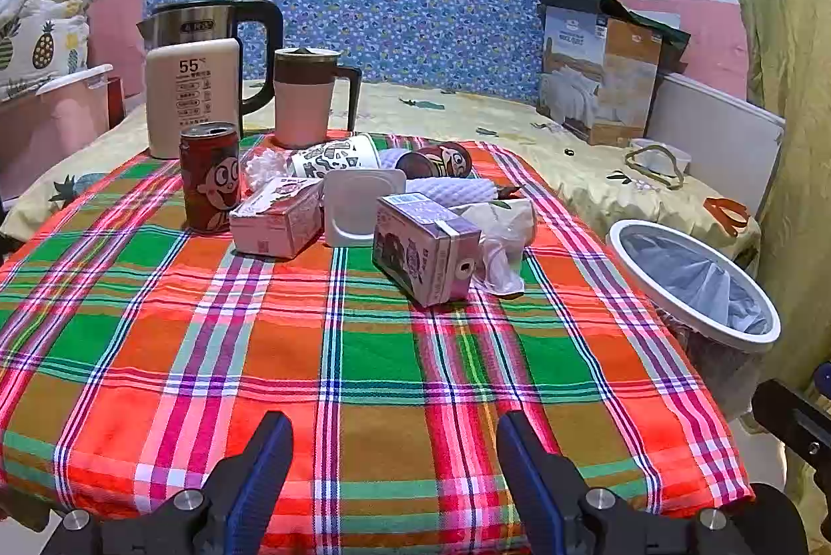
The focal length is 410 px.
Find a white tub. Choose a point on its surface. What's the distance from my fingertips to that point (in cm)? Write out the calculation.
Where the fingertips would meet: at (398, 417), depth ≈ 13.1 cm
White tub: at (360, 206), depth ≈ 31.3 cm
Ahead = object depth - fingertip depth = 31.3 - 13.1 = 18.2 cm
Right of the fingertips ≈ -3.0 cm
Down from the fingertips ≈ -11.6 cm
Straight-line distance = √(ahead² + right² + down²) = √(18.2² + (-3.0)² + (-11.6)²) = 21.8 cm
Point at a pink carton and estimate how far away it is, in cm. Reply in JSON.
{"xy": [277, 223], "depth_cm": 27.4}
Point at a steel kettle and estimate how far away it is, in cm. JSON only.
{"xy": [203, 23], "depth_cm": 38.3}
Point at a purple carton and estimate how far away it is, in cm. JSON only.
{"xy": [427, 250], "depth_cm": 24.3}
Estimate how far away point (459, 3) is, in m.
1.278
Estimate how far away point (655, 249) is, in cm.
47.5
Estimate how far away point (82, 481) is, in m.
0.137
